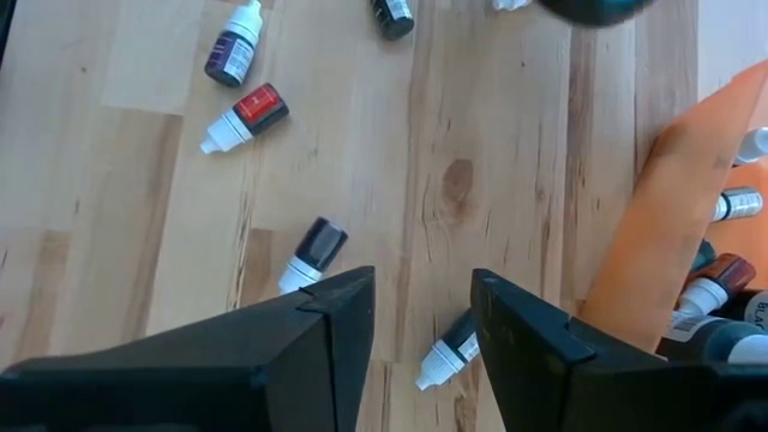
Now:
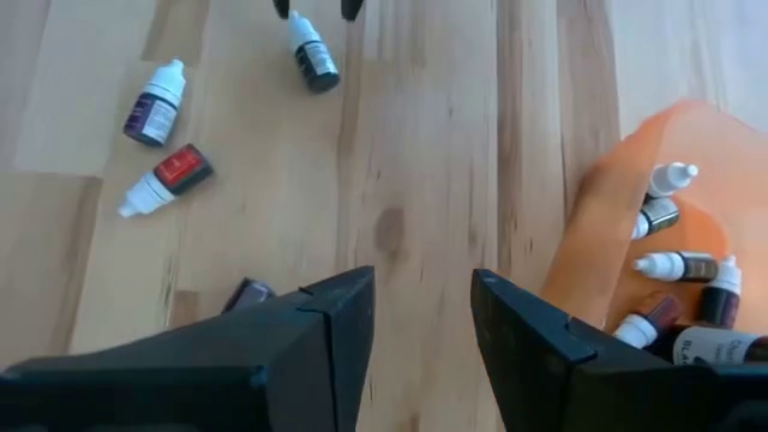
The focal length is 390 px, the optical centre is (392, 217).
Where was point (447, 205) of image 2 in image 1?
[515, 159]
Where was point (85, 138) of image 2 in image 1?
[166, 75]
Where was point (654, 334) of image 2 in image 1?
[725, 297]
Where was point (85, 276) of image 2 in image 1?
[167, 209]
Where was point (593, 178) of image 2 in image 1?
[665, 140]
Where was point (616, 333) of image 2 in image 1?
[683, 296]
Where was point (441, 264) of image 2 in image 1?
[507, 217]
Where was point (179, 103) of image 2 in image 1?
[256, 43]
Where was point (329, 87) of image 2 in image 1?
[403, 33]
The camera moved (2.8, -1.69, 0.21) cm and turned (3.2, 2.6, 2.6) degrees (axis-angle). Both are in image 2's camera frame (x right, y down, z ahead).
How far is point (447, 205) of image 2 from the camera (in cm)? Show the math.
In image 1: (515, 159)
Lens distortion: small
Without the rotation = (515, 159) rotated by (-3.2, -2.6, -2.6) degrees = (493, 177)
Parallax in x = 493 - 447 = 46 px
Pixels from centre = 493 - 392 = 101 px
Depth = (focal length * move right - pixels from centre * move ahead) / parallax = (390 * 2.8 - 101 * 0.21) / 46 = (1092 - 21.21) / 46 = 1070.79 / 46 = 23.3 cm
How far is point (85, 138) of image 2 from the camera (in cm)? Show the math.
In image 1: (166, 75)
Lens distortion: small
Without the rotation = (166, 75) rotated by (-3.2, -2.6, -2.6) degrees = (140, 106)
Parallax in x = 140 - 85 = 55 px
Pixels from centre = 140 - 392 = -252 px
Depth = (focal length * move right - pixels from centre * move ahead) / parallax = (390 * 2.8 - (-252) * 0.21) / 55 = (1092 - (-52.92)) / 55 = 1144.92 / 55 = 20.8 cm
